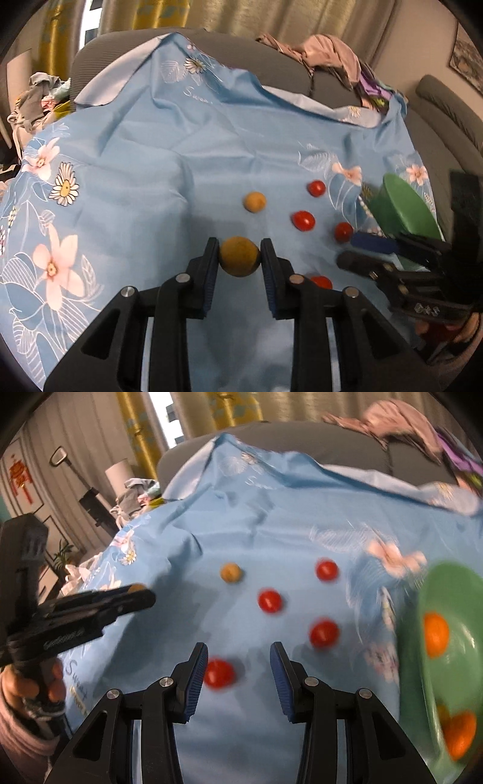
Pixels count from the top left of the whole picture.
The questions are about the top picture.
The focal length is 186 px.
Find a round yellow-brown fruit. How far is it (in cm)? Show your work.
Position in the image: (239, 257)
Endpoints: (240, 236), (240, 277)
Apparent size = 277 − 236 = 41 px
True size ≈ 2.5 cm
Distance = focal length × true size / apparent size = 186 × 2.5 / 41 = 11.3 cm
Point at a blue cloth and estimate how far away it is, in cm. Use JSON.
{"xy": [151, 181], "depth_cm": 18.3}
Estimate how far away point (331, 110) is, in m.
0.519
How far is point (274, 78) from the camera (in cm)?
46.9
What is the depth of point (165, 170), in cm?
19.7
